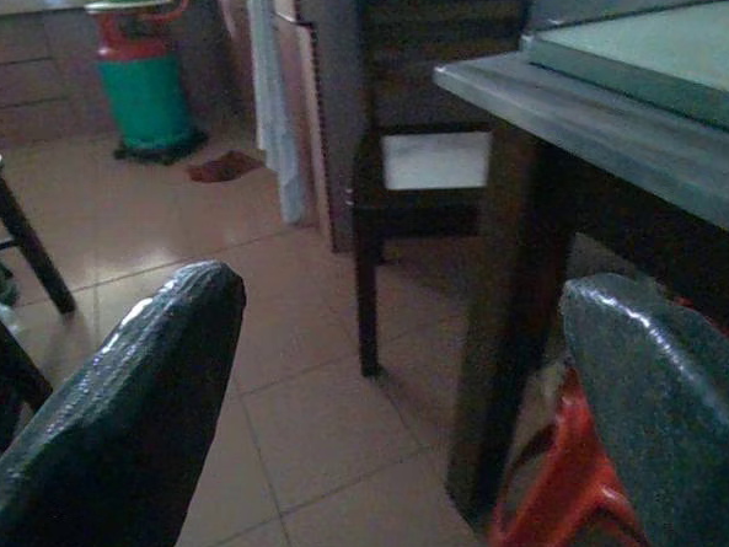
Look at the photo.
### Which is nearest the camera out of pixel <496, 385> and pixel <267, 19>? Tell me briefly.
Pixel <496, 385> is closer.

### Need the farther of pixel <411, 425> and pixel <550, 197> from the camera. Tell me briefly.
I think pixel <411, 425>.

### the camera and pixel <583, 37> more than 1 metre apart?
No

